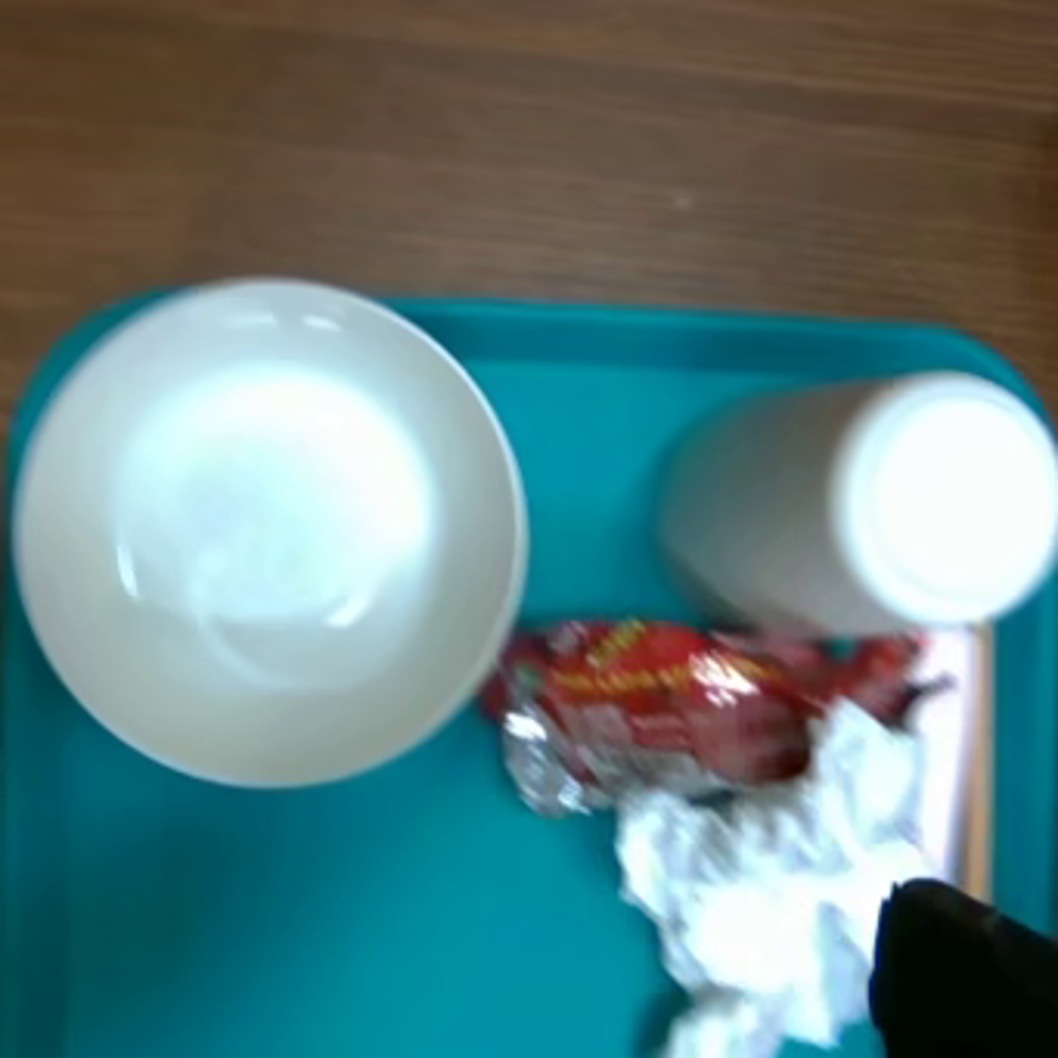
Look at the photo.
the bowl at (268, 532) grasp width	4.7 in
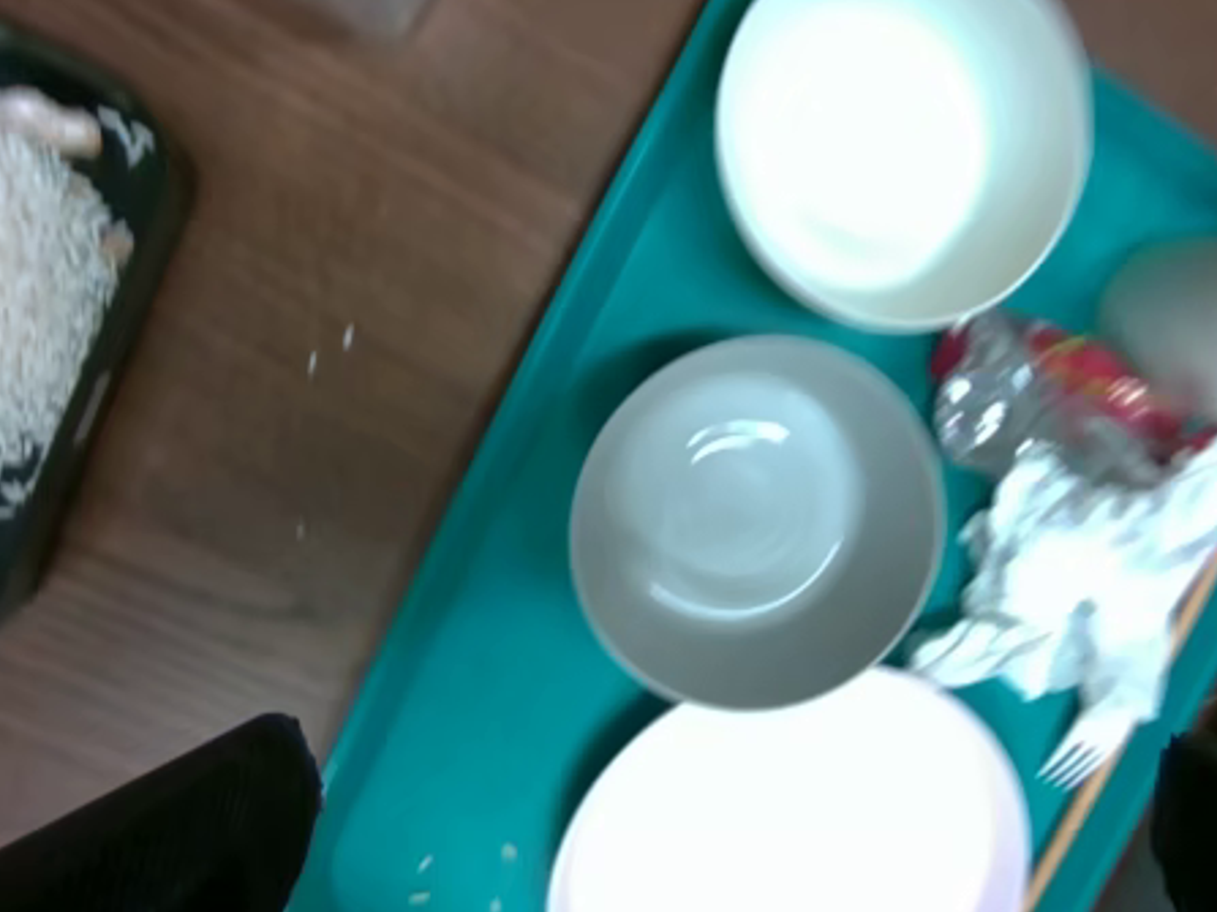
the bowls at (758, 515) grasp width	4.7 in
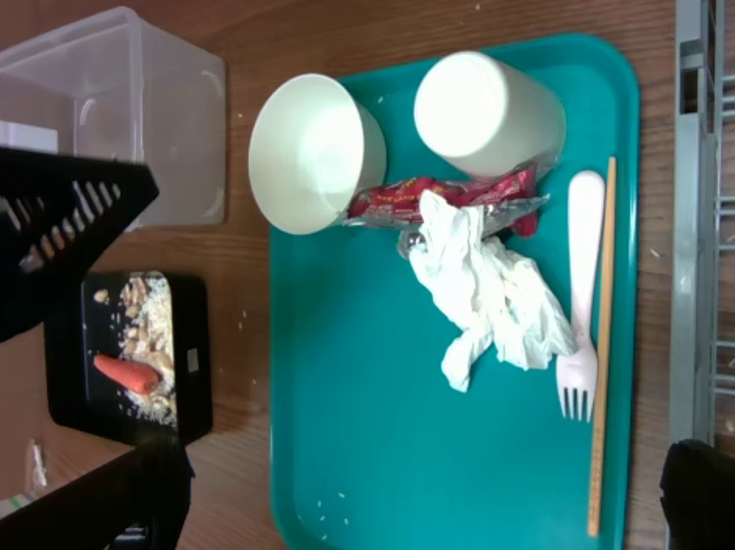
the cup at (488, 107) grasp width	2.4 in
